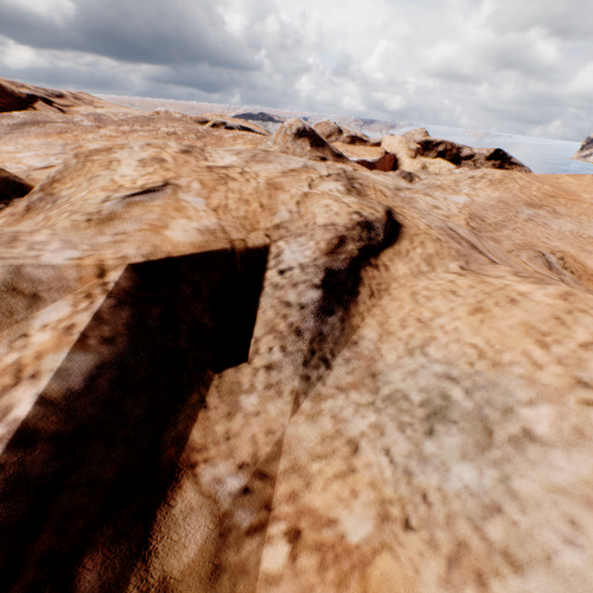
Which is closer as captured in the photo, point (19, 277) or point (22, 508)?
point (22, 508)

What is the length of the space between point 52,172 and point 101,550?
22.7ft

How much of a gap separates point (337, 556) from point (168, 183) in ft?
19.0

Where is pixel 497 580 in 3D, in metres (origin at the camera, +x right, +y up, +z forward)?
(1.67, -2.36, 2.47)

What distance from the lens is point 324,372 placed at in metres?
4.08

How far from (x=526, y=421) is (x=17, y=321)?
17.7ft

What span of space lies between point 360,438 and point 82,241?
4.31m

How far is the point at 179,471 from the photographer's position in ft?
9.45

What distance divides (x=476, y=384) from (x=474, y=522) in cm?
142

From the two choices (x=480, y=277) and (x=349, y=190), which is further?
(x=349, y=190)

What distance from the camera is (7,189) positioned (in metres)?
9.11

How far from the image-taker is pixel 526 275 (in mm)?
4684

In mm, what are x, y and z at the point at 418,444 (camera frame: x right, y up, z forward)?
(1393, -1689, 3389)

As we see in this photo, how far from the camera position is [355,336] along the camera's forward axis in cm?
441

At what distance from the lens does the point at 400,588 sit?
2611 millimetres

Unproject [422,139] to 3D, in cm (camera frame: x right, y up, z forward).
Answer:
(2293, 2847, 5375)

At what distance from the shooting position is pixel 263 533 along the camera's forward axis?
112 inches

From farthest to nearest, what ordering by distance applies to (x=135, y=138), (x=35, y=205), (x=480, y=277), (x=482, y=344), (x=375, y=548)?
(x=135, y=138) → (x=35, y=205) → (x=480, y=277) → (x=482, y=344) → (x=375, y=548)

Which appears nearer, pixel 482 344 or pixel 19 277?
pixel 19 277

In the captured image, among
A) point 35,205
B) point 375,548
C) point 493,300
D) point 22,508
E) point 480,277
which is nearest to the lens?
point 22,508

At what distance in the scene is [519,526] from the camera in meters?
2.64

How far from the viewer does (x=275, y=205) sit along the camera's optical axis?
227 inches

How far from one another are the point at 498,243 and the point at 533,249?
95 cm
